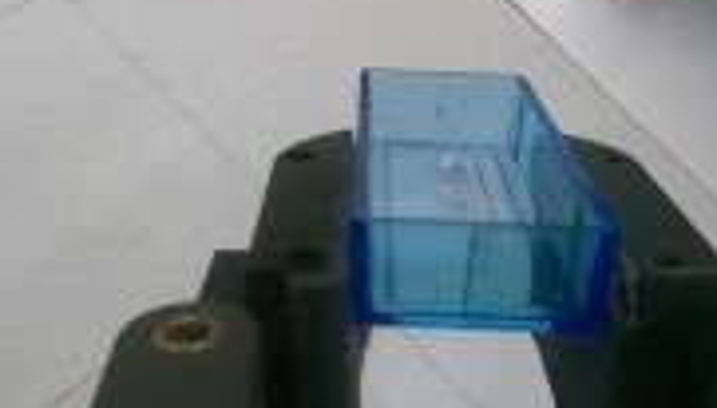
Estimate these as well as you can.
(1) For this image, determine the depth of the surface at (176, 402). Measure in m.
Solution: It's roughly 0.069 m from the lens.
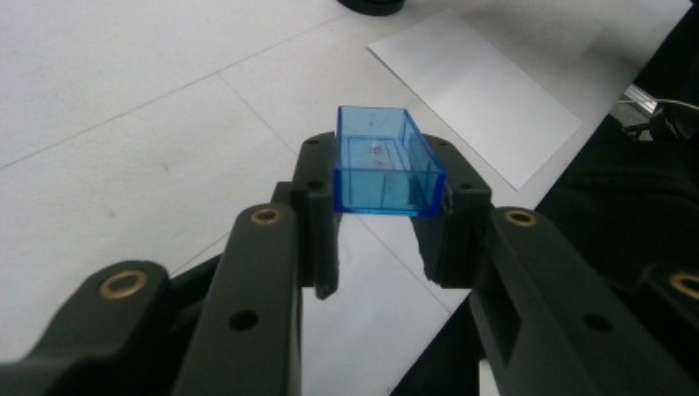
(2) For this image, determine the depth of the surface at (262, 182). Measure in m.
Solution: It's roughly 0.196 m from the lens.
